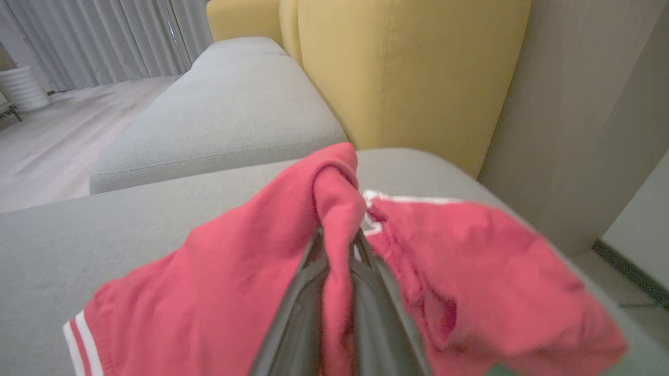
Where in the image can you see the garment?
[340,208]

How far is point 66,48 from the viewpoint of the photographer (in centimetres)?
255.8

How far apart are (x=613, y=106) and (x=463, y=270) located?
440 mm

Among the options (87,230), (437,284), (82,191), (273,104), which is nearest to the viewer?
(437,284)

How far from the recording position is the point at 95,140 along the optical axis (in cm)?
152.3

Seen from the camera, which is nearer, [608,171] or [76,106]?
[608,171]

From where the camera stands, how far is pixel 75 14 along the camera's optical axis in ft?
7.93

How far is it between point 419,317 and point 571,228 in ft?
2.03

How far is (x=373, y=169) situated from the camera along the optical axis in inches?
14.45

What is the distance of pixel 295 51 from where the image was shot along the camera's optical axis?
145.6 cm

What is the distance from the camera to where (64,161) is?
131.6 cm

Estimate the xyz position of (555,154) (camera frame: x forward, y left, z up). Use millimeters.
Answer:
(470, -412, 103)

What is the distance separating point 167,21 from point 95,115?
1479 millimetres

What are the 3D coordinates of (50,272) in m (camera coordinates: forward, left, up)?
(0.223, 0.261, -0.058)

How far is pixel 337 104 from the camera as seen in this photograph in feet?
2.38

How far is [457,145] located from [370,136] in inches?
7.67

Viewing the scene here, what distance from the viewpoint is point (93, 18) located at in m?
2.48

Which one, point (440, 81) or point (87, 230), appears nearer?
point (87, 230)
